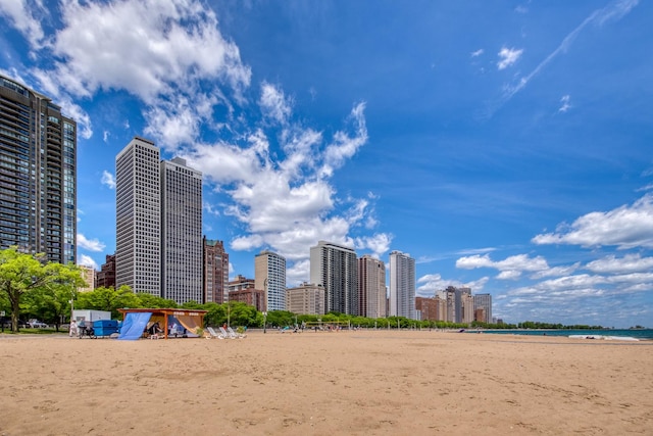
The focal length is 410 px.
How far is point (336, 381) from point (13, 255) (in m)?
51.8

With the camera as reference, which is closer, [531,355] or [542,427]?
[542,427]

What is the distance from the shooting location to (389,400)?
10.5 metres

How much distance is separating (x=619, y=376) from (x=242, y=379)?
47.3ft

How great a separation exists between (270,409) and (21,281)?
4686 centimetres

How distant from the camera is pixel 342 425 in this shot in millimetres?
8344

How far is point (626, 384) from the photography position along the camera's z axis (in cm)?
1402

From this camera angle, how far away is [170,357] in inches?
743

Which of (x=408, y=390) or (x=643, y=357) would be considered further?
(x=643, y=357)

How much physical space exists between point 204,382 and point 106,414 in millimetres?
4031

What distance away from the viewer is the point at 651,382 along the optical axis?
14562mm

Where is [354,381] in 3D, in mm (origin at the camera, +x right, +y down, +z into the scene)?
(910, 5297, 13188)

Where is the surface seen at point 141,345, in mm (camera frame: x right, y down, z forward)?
(-11782, 8114, 25859)

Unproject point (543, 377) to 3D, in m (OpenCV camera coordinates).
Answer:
(8.00, 5.87, 14.99)

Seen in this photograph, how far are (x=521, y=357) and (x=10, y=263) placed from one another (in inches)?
1896

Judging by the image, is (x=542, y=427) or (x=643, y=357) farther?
(x=643, y=357)

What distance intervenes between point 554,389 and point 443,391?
12.5 feet

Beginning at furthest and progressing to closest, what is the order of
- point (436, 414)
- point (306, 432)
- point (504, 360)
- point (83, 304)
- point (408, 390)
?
1. point (83, 304)
2. point (504, 360)
3. point (408, 390)
4. point (436, 414)
5. point (306, 432)

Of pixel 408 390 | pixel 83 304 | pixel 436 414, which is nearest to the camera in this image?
pixel 436 414

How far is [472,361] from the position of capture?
19312mm

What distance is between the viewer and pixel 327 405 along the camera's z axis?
9.86 meters

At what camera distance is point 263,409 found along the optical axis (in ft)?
30.7

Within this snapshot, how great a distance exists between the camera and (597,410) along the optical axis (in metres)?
10.1
